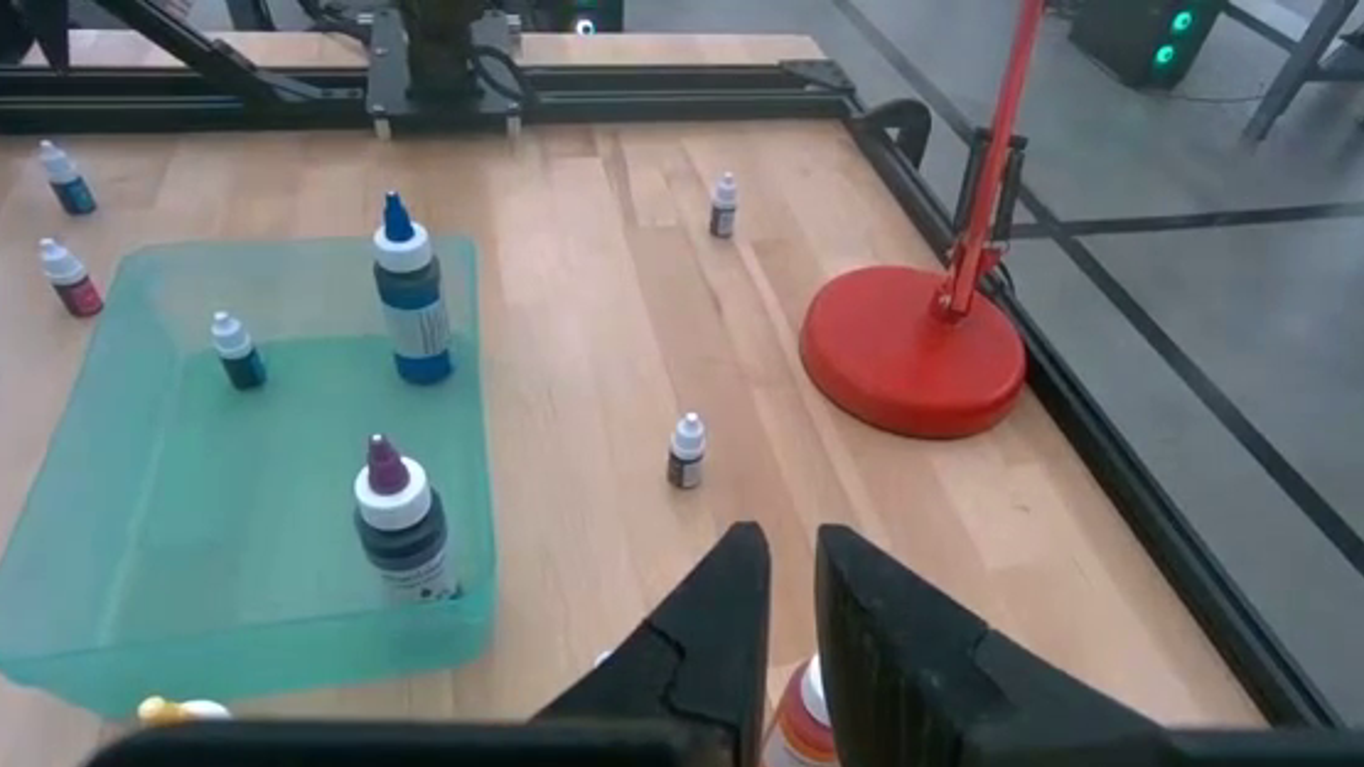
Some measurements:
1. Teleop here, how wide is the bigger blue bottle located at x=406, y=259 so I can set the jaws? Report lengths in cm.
3.1
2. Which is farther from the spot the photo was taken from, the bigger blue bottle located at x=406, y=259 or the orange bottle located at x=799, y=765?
bigger blue bottle
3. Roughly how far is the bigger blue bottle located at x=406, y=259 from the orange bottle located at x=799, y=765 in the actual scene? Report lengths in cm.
31.2
